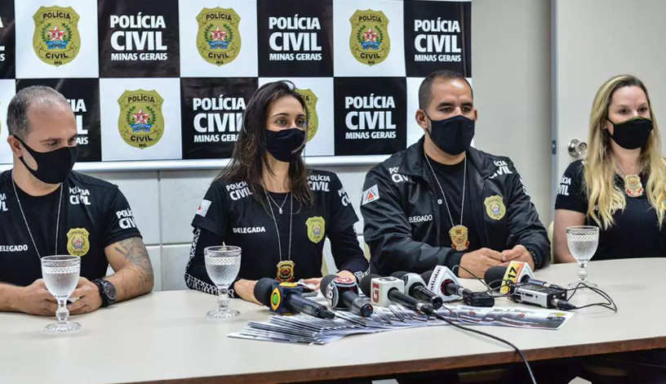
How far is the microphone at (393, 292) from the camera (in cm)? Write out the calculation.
Opposite edges: (364, 294), (432, 306)
Actual span parallel to the image plane: about 18.0 cm
Apparent span = sqrt((432 - 364)^2 + (306 - 294)^2) = 69 px
Focal length: about 720 px
Distance = focal length * actual span / apparent span = 720 * 18.0 / 69 = 187.8 cm
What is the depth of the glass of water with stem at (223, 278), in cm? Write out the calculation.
Opposite edges: (222, 245), (222, 318)
Actual span parallel to the image plane: about 18.9 cm
Apparent span = 318 - 245 = 73 px
Distance = focal length * actual span / apparent span = 720 * 18.9 / 73 = 186.4 cm
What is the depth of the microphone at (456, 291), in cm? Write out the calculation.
Opposite edges: (429, 270), (488, 307)
Actual span parallel to the image plane: about 18.4 cm
Apparent span = sqrt((488 - 429)^2 + (307 - 270)^2) = 70 px
Distance = focal length * actual span / apparent span = 720 * 18.4 / 70 = 189.3 cm
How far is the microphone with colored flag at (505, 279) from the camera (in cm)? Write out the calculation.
Opposite edges: (488, 286), (528, 263)
Actual span parallel to the image plane: about 13.0 cm
Apparent span = sqrt((528 - 488)^2 + (286 - 263)^2) = 46 px
Distance = focal length * actual span / apparent span = 720 * 13.0 / 46 = 203.5 cm
